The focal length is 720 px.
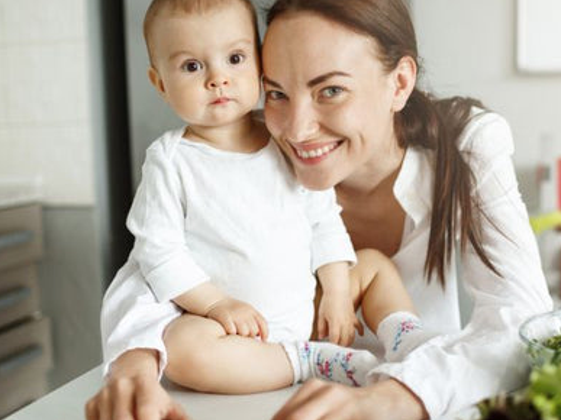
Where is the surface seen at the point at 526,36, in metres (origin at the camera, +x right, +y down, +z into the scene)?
(0.87, -0.61, 2.52)

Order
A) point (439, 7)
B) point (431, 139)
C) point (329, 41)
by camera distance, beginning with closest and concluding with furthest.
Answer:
point (329, 41) → point (431, 139) → point (439, 7)

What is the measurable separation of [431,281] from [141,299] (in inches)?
17.3

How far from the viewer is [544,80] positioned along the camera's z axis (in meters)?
2.55

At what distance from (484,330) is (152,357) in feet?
1.14

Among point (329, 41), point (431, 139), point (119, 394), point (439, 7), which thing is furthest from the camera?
point (439, 7)

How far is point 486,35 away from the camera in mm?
2380

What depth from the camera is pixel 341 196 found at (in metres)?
1.09

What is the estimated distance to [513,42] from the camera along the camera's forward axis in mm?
2448

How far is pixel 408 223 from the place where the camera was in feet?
3.37

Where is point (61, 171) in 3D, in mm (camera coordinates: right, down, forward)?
(-614, -108, 2036)

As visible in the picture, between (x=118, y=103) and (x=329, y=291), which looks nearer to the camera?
(x=329, y=291)

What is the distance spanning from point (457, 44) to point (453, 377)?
70.1 inches

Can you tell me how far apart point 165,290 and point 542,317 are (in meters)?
0.40

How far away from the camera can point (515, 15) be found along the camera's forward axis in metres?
2.46

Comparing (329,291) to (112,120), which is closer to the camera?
(329,291)

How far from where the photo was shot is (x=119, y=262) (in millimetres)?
2115

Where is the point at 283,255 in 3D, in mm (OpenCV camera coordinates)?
(4, 54, 844)

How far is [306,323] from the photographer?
0.86 m

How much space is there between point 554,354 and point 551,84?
2.17 meters

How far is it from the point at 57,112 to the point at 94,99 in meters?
0.14

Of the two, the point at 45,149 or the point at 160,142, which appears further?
the point at 45,149

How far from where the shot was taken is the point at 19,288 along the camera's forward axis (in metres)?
2.05
